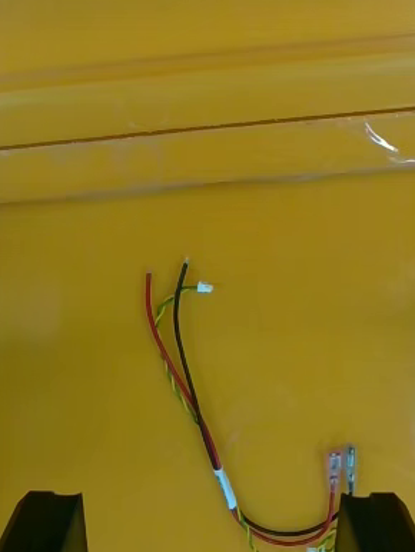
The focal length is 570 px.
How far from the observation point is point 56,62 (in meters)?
0.209

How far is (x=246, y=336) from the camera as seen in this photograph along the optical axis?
9.80 inches

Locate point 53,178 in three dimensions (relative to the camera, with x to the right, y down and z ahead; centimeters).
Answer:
(-4.4, -2.8, 16.1)

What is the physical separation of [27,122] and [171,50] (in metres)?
0.075

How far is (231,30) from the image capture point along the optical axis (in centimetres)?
20.3

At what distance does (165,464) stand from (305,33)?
0.658 ft

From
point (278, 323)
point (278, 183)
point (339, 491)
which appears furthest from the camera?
point (339, 491)

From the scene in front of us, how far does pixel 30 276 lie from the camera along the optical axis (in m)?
0.241

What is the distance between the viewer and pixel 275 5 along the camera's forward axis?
0.654 feet

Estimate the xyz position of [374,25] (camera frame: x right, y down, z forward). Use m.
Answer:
(0.062, -0.093, 0.201)

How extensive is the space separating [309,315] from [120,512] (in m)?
0.138

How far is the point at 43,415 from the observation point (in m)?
0.267

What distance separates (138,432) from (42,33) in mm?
177

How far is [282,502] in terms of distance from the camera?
0.281 meters

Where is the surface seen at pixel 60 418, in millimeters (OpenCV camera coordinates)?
(-68, 65, 267)

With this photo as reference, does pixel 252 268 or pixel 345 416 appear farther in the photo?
pixel 345 416

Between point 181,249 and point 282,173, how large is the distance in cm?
8.5

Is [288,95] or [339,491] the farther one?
[339,491]

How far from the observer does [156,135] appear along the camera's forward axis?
15.6cm

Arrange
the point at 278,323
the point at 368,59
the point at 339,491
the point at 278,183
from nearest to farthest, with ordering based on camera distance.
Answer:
the point at 368,59 < the point at 278,183 < the point at 278,323 < the point at 339,491

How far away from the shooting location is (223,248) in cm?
23.4

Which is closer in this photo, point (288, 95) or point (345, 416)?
point (288, 95)

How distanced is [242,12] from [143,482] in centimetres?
21.5
